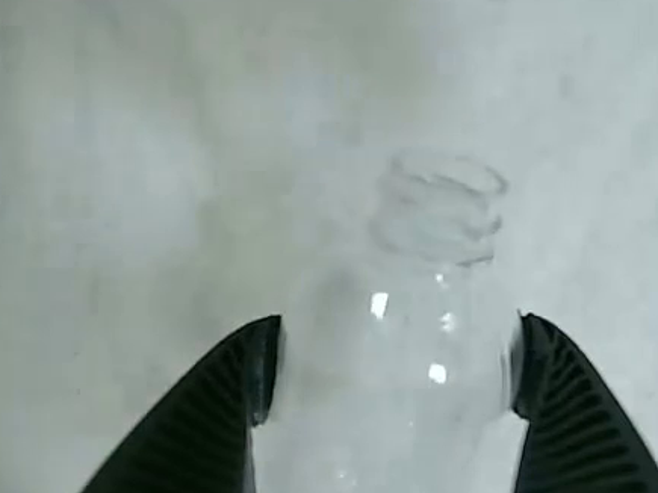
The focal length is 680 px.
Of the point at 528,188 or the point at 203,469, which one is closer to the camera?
the point at 203,469

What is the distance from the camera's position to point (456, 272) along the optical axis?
17.4cm

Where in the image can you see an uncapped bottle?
(392, 412)

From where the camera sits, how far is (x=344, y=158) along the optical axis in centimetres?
16.9

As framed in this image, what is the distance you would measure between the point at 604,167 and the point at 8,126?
14.6 centimetres

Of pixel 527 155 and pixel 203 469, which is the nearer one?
pixel 203 469

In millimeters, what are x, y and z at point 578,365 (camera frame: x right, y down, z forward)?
(43, 21, 114)

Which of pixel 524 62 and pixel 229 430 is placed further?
pixel 524 62

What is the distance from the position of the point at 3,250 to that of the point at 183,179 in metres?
0.055

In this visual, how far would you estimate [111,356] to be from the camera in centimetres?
20.1

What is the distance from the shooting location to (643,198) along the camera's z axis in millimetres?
160

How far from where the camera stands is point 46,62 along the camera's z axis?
6.74 inches

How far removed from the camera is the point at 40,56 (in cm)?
17.1

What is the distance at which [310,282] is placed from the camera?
0.181 metres

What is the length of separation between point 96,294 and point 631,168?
5.64 inches

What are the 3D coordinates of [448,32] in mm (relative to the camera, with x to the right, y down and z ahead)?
(27, -49, 155)

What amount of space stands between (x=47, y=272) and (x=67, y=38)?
62mm

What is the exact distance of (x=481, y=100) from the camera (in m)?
0.159
